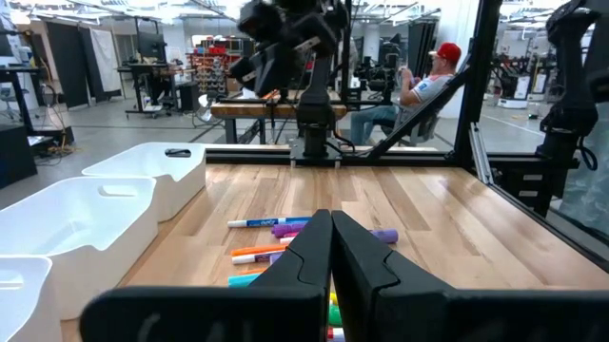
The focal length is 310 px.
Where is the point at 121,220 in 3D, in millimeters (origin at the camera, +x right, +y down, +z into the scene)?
(-280, 71, 464)

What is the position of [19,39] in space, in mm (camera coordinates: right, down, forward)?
(-3213, -1511, 3429)

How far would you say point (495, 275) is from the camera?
1.235 feet

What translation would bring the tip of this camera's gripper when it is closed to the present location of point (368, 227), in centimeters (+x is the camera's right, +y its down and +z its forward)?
(8.7, 6.5, 37.4)

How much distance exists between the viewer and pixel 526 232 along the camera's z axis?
471 millimetres

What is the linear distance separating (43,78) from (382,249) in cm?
509.9

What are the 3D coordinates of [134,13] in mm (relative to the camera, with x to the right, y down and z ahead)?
(-2445, -2286, 4344)

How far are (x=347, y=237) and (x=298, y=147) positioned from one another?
721mm

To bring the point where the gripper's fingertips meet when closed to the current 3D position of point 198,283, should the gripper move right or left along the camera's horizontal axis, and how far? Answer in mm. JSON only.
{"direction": "left", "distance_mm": 137}

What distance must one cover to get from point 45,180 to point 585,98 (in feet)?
11.817

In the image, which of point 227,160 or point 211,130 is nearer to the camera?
point 227,160

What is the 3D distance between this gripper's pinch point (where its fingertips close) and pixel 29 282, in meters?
0.314

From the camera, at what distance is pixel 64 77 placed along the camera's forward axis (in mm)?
4035

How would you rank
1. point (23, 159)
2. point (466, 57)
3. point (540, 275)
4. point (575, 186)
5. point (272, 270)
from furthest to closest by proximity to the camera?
point (23, 159), point (575, 186), point (466, 57), point (540, 275), point (272, 270)

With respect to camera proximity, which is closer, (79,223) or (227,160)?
(79,223)

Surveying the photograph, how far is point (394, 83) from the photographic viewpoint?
1.661 metres

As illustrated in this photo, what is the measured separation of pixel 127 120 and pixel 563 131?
5525 millimetres

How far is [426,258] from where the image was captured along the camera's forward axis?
16.02 inches

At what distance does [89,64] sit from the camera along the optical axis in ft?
14.397

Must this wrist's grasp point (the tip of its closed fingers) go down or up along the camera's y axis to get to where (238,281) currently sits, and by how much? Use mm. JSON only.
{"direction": "down", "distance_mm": 100}

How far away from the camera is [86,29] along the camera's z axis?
4.290 metres

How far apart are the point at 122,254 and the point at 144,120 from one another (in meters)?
5.287

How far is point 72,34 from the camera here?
13.637 ft

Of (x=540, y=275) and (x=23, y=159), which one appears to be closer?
(x=540, y=275)

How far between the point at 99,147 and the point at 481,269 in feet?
13.899

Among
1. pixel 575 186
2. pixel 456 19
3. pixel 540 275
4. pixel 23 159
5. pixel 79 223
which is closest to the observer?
pixel 540 275

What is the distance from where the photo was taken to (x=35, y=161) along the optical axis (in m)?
3.188
